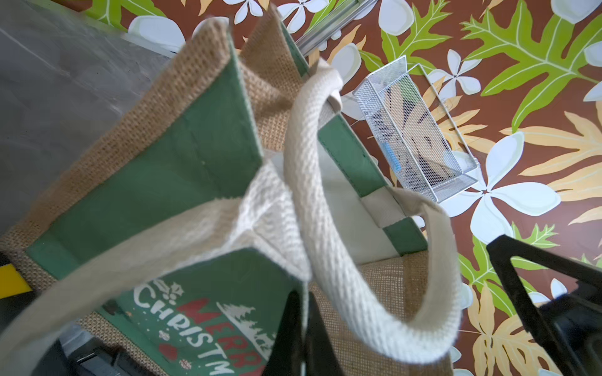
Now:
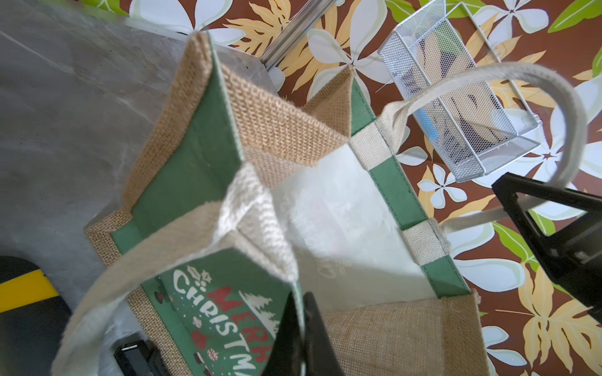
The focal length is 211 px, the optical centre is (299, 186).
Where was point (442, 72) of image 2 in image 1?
[404, 116]
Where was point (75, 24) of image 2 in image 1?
[76, 33]
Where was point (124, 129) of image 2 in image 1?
hidden
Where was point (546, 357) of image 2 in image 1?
[492, 373]
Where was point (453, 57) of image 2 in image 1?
[413, 105]
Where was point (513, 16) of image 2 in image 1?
[456, 80]
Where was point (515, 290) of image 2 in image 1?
[466, 310]
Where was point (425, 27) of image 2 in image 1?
[391, 78]
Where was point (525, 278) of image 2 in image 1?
[472, 299]
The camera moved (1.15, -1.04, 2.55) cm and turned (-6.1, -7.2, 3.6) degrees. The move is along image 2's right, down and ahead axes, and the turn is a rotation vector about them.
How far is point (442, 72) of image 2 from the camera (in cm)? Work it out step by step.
Match in image 1: (404, 116)
Lens distortion: small, but non-square pixels can throw off triangulation
Depth by eye ≈ 43.3 cm
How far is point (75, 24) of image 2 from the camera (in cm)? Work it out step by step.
Match in image 1: (76, 33)
Lens distortion: small, but non-square pixels can throw off triangulation
Depth by eye ≈ 25.2 cm
